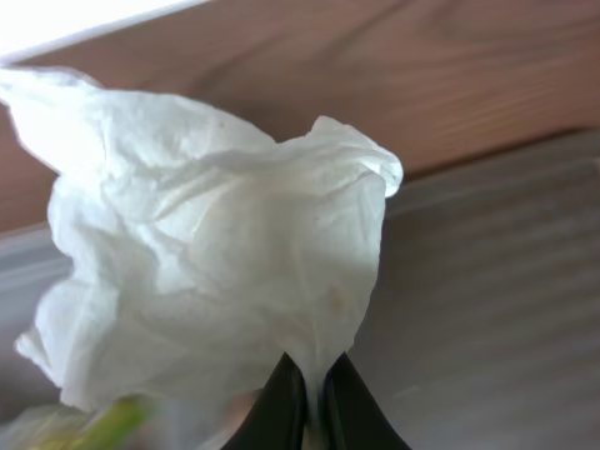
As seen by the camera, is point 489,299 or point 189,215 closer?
point 189,215

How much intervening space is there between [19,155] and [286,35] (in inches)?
9.29

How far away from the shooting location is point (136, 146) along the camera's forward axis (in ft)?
0.621

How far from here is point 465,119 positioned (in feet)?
0.959

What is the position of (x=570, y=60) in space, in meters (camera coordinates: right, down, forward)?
(0.206, -0.125, 0.298)

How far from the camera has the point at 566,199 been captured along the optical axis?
0.854 ft

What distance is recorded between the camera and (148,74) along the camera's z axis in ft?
1.119

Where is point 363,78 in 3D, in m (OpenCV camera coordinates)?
(0.049, -0.115, 0.315)

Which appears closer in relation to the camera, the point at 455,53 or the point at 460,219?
the point at 460,219

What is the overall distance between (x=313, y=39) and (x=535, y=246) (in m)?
0.232

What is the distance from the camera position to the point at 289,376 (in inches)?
3.01

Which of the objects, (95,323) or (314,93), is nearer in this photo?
(95,323)

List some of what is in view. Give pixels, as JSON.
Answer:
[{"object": "tissue", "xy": [206, 238]}]

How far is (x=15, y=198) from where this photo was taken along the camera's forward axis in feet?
1.039

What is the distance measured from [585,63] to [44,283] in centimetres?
42.5

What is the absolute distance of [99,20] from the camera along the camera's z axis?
355 mm

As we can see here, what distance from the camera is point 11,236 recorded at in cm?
30.5

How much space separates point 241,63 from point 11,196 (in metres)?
0.206
